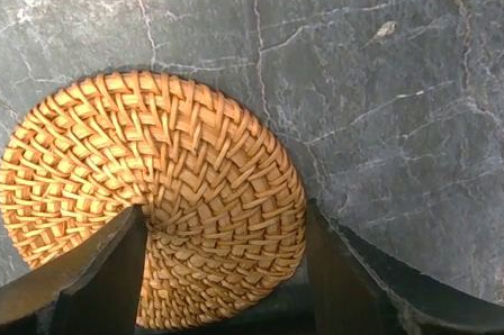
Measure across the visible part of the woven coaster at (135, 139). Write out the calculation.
Physical size ≈ 9.7 cm
Opposite edges: (21, 124), (294, 269)
Size in the image = √((294 − 21)² + (269 − 124)²) = 309 px
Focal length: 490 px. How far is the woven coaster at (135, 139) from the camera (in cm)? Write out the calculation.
Distance = focal length × physical size ÷ size in the image = 490 × 9.7 ÷ 309 = 15.4 cm
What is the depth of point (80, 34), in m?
0.133
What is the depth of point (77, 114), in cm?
14.2
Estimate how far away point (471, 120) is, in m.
0.134
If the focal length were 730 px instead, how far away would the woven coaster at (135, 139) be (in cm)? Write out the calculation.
Distance = focal length × physical size ÷ size in the image = 730 × 9.7 ÷ 309 = 22.9 cm
